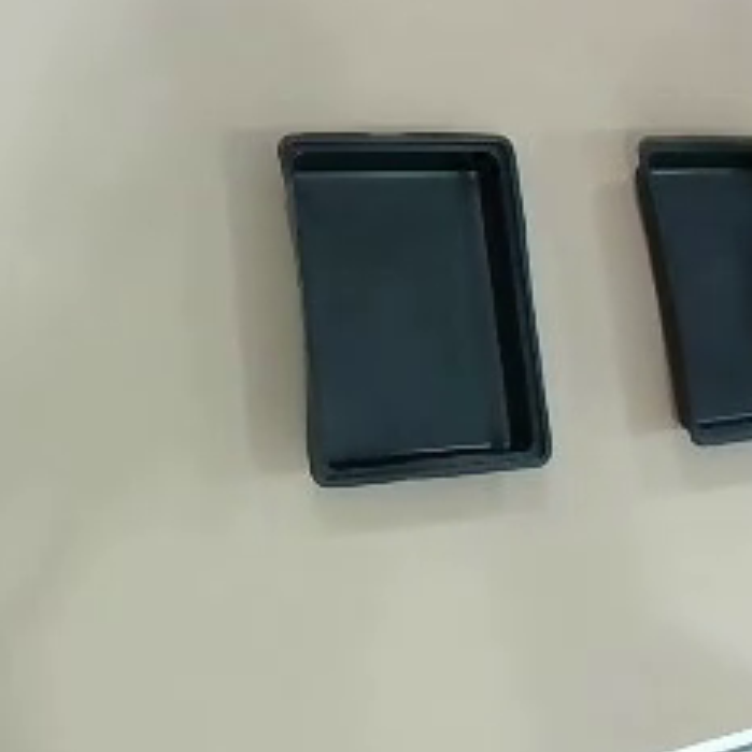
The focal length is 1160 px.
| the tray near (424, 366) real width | 13 cm |
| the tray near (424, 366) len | 19 cm |
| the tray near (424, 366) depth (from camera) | 65 cm |
